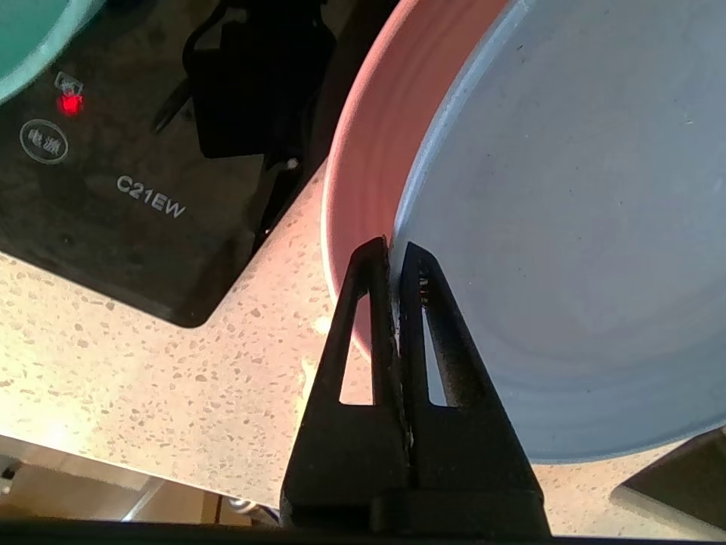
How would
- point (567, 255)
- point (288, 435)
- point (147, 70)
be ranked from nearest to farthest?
1. point (147, 70)
2. point (567, 255)
3. point (288, 435)

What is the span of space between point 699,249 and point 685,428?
0.243 feet

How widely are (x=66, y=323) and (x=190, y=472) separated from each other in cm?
11.1

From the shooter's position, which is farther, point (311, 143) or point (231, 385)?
point (231, 385)

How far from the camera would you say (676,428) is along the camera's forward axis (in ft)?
0.679

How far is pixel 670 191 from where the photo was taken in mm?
177

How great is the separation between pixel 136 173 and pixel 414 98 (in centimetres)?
9.0

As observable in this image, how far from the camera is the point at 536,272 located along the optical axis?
0.590ft

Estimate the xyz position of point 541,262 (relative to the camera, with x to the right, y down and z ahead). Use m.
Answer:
(0.064, -0.004, 0.178)

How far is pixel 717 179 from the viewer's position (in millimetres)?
178

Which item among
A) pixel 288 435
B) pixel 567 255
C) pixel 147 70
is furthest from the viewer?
pixel 288 435

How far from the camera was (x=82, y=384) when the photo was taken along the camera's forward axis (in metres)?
0.205

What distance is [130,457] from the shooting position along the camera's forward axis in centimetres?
23.8

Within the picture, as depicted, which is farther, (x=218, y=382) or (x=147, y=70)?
(x=218, y=382)

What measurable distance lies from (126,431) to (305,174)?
156 millimetres

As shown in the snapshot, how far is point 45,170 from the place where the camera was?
14.7 centimetres

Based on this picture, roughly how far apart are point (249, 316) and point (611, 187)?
141 mm

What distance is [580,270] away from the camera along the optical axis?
0.608ft

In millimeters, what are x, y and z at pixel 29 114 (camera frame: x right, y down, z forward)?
(-97, -46, 137)

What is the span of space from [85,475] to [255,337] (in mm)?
1627

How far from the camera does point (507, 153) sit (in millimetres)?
149

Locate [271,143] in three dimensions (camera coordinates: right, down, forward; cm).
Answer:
(-3.0, -4.1, 15.6)

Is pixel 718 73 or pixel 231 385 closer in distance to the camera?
pixel 718 73
